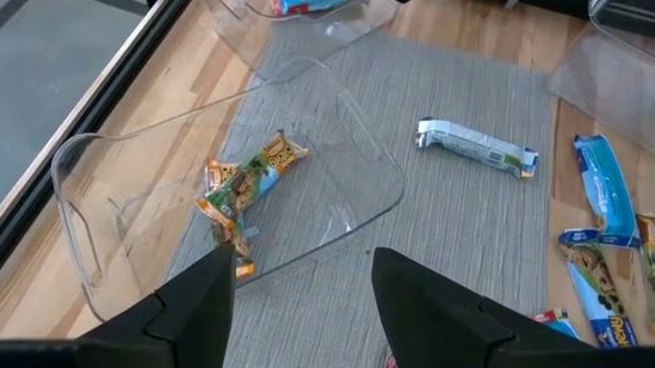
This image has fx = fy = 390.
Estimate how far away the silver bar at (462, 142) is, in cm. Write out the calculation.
Actual size ≈ 13.8 cm
Edge pixels: (417, 129), (536, 165)
Size in the image = √((536 - 417)² + (165 - 129)²) = 124 px
Distance from the camera = focal length · actual size / size in the image = 390 · 13.8 / 124 = 43.4 cm
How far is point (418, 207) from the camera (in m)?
0.431
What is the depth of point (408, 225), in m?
0.426
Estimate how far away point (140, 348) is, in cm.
4.9
